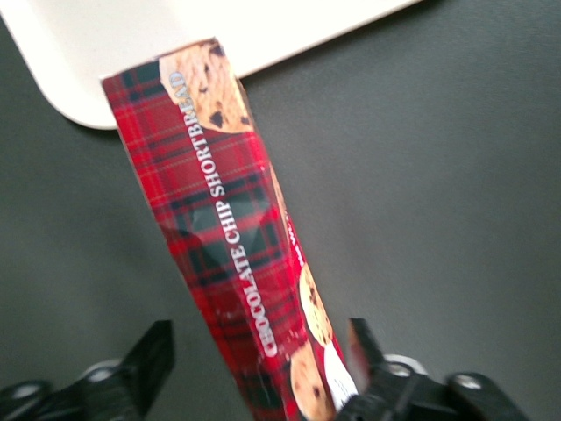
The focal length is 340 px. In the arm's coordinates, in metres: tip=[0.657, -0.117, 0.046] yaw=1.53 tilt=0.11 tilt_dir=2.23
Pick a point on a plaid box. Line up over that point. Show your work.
Plaid box: pixel (218, 218)
Where the gripper would land: (257, 324)
Offset right in the picture: about -0.012 m
Offset up in the picture: about 0.057 m
Picture right, in the arm's axes = (cos(yaw), sin(yaw)) = (cos(1.53), sin(1.53)) = (0.041, 0.999)
Picture up, in the arm's axes = (-sin(yaw), cos(yaw)) = (-0.999, 0.041)
Move = offset right * picture right + offset up * picture up = -0.012 * (0.041, 0.999) + 0.057 * (-0.999, 0.041) = (-0.057, -0.010) m
New position = tip + move = (0.657, -0.117) + (-0.057, -0.010) = (0.600, -0.127) m
Distance to move = sqrt((-0.057)^2 + (-0.010)^2) = 0.058 m
Lined up already (within 0.02 m)? 0.058 >= 0.02, so no
